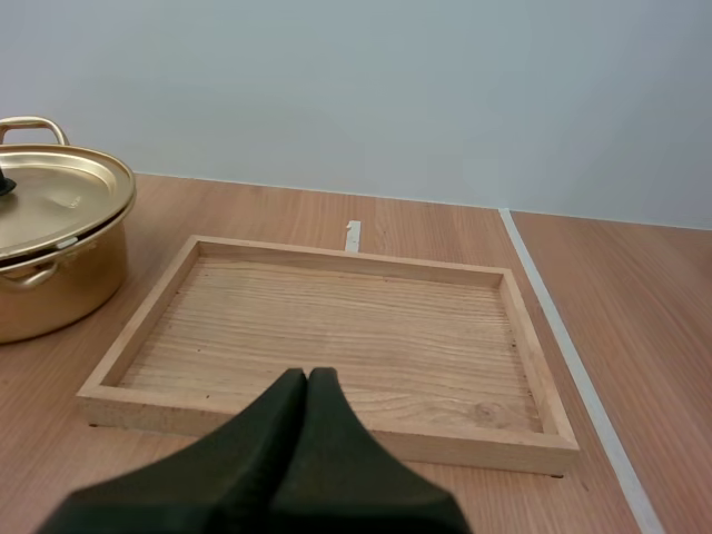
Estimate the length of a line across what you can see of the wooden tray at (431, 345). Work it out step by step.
Physical size: about 25.8 cm
Opposite edges: (124, 328), (550, 375)
Size in pixels = sqrt((550 - 124)^2 + (375 - 328)^2) = 429 px
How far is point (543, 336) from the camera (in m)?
0.32
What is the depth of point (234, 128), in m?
0.45
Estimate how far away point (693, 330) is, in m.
0.34
